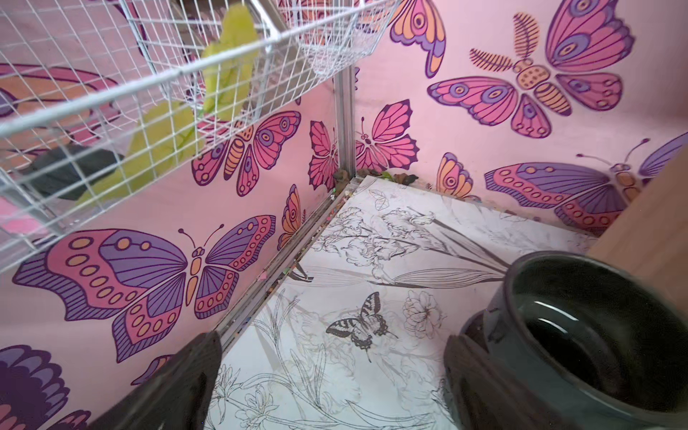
To be level with the black pot at pixel 588,335, the gripper must still advance 0.053 m.
I need to move sideways to line up with the black pot at pixel 588,335, and the move is 0.182 m right.
